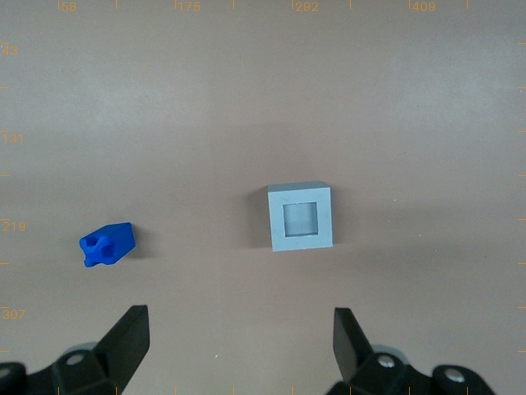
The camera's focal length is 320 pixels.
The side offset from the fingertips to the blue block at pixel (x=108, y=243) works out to 23 cm left.
